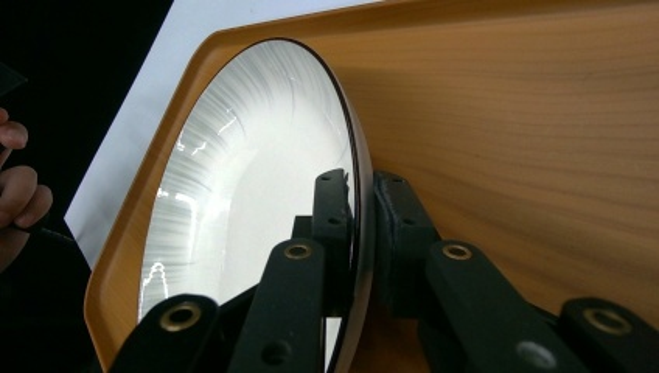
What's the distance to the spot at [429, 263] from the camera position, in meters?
~0.069 m
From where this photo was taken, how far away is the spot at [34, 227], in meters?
~0.312 m
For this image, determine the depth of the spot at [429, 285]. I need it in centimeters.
~6.9 cm
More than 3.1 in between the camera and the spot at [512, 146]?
Yes
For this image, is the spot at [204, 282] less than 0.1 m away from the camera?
No
